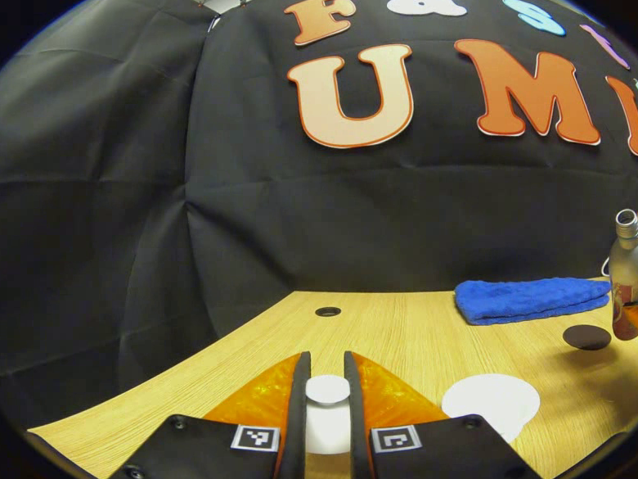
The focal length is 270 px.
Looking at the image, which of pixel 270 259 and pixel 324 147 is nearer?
pixel 324 147

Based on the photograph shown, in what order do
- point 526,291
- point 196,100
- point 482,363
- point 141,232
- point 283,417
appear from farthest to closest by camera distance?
point 196,100 → point 141,232 → point 526,291 → point 482,363 → point 283,417

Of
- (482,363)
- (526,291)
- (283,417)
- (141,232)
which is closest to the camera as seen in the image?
(283,417)

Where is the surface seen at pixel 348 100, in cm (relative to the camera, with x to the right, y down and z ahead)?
(6.8, -37.1, 53.2)

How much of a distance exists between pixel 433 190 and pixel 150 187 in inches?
25.86

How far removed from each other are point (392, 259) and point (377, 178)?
0.217m

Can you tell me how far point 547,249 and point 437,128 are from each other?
41.0cm

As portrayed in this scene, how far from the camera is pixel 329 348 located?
1.203 feet

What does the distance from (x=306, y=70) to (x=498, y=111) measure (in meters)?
0.477

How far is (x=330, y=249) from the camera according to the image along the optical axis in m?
0.631

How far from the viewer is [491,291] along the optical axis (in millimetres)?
449

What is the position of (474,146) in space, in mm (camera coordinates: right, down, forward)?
(334, -231, 460)

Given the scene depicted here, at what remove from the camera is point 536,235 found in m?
0.445

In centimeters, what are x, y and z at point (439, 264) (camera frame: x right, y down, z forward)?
(27.8, 6.5, 55.7)

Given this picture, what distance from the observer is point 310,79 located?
54.5 cm

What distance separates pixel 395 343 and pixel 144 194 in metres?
0.630

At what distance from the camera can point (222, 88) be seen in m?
0.609

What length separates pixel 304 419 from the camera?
0.076 m

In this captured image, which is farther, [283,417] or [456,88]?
[456,88]

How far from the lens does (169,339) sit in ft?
1.763

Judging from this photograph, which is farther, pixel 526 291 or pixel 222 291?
pixel 222 291

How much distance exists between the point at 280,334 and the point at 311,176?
40.0 cm

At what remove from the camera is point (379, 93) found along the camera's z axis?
1.665 feet
